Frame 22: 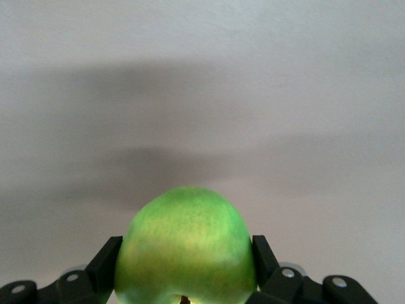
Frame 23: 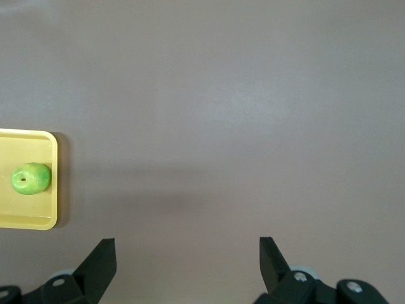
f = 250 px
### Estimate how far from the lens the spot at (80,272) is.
About 115 millimetres.

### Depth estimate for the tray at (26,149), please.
About 654 millimetres.

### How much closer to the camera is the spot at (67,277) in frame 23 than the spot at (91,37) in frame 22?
118 millimetres.

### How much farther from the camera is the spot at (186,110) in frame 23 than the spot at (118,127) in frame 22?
373 millimetres.

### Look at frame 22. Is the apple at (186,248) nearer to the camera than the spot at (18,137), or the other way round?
The apple at (186,248).

